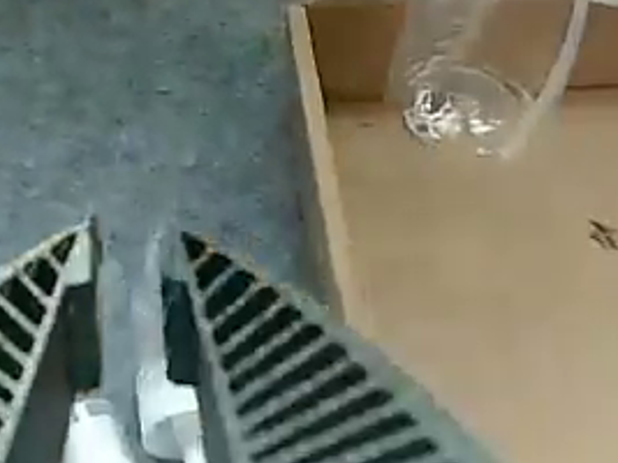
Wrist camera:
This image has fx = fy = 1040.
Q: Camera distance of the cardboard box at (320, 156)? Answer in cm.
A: ~26.5 cm
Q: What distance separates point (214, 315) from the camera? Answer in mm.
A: ~118 mm
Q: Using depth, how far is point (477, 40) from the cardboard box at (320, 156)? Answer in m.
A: ~0.054 m
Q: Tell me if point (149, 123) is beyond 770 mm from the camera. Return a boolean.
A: false
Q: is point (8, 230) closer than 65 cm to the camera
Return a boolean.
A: true
